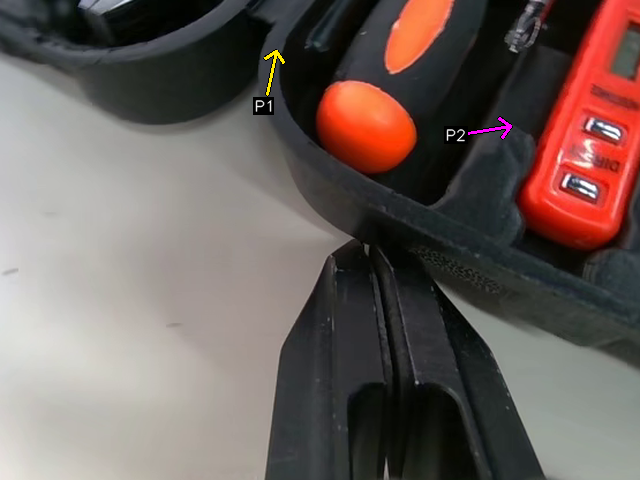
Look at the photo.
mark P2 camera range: 3.7 inches
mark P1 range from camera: 3.5 inches
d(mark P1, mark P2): 2.0 inches
